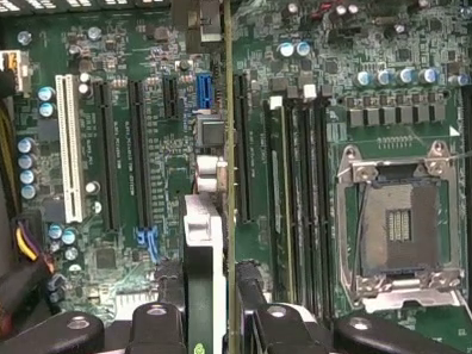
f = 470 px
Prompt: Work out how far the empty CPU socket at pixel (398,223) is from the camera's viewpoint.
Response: 28.9 cm from the camera.

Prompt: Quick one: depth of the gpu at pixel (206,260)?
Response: The depth is 13.5 cm.

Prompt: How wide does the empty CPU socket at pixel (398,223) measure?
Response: It measures about 7.7 cm.

